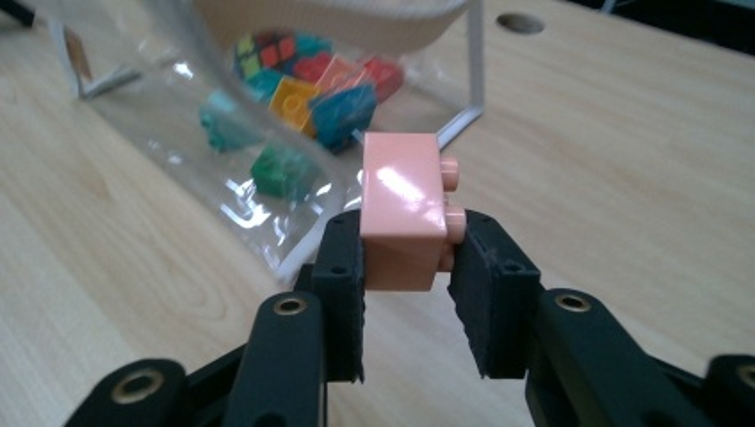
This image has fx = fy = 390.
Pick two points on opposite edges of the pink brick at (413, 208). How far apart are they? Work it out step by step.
Physical size ≈ 4.0 cm
Endpoints: (413, 134), (413, 290)
Apparent size = 290 - 134 = 156 px
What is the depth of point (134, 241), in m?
0.217
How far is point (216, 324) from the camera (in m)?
0.188
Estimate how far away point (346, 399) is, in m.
0.168
